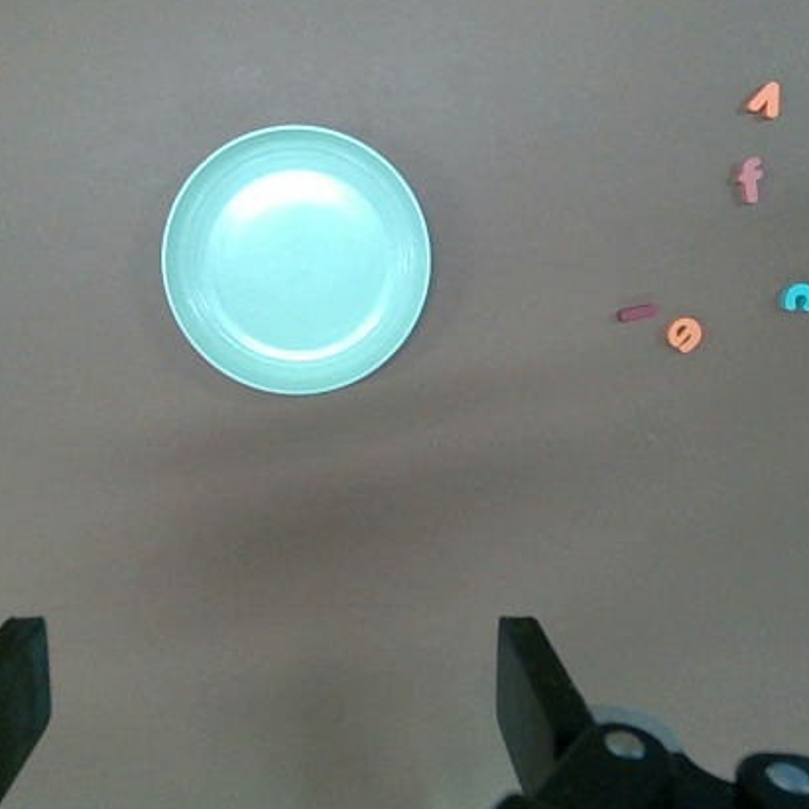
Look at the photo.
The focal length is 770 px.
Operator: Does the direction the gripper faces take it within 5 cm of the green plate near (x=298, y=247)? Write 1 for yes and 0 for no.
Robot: 0
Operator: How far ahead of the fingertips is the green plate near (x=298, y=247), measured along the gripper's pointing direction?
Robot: Estimated 42.5 cm.
